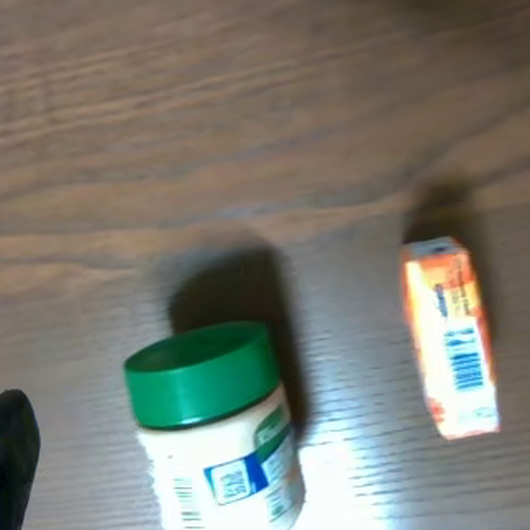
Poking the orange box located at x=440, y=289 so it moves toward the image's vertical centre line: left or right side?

right

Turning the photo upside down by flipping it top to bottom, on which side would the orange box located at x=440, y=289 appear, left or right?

right

